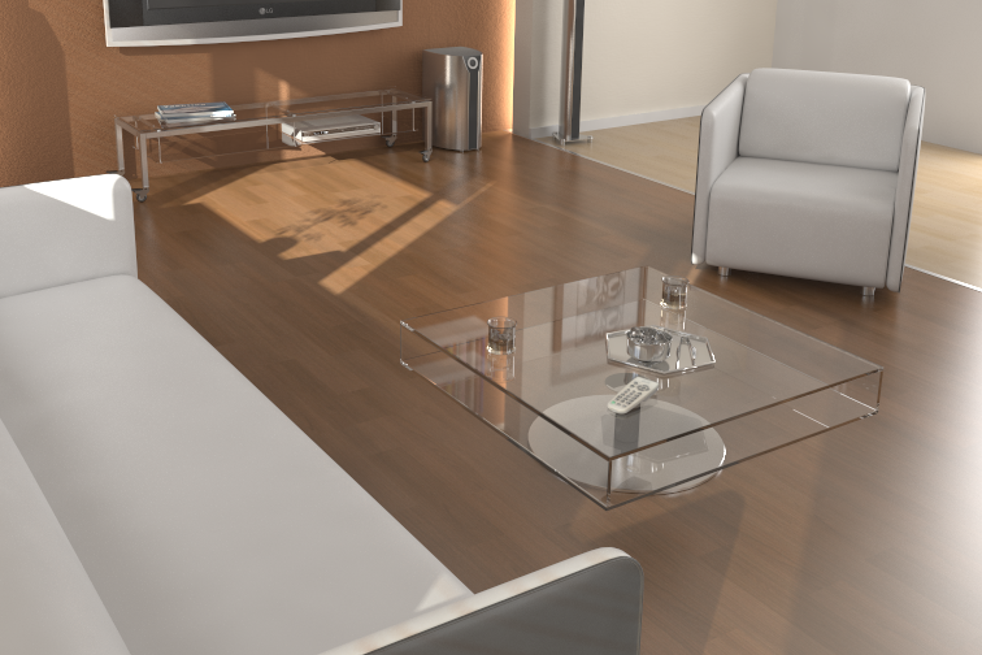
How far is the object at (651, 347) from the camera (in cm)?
294.8
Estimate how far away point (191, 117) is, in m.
5.546
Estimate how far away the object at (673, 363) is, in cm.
300.7
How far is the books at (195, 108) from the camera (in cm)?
554.7
